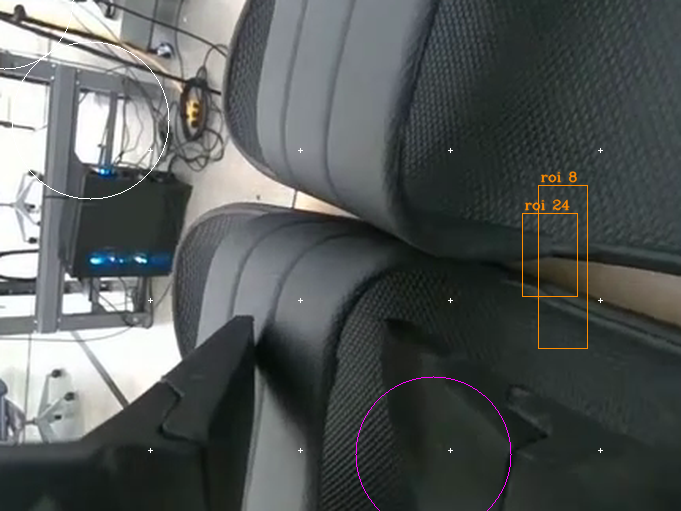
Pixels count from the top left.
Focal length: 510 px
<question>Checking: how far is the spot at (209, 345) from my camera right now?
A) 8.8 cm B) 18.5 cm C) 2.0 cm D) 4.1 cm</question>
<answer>A) 8.8 cm</answer>
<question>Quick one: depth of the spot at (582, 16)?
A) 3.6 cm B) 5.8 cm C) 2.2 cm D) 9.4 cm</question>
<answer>D) 9.4 cm</answer>
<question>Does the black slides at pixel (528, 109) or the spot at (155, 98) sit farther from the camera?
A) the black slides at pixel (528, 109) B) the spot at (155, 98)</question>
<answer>B) the spot at (155, 98)</answer>
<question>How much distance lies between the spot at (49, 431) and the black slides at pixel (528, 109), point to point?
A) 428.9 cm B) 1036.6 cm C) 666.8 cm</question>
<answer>A) 428.9 cm</answer>
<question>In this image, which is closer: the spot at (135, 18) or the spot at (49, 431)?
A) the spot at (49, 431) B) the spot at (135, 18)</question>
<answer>B) the spot at (135, 18)</answer>
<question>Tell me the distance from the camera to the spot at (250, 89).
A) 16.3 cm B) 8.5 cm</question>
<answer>A) 16.3 cm</answer>
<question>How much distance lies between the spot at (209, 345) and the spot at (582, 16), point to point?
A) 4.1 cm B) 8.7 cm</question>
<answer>B) 8.7 cm</answer>
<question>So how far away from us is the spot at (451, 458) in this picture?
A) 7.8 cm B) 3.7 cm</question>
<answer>A) 7.8 cm</answer>
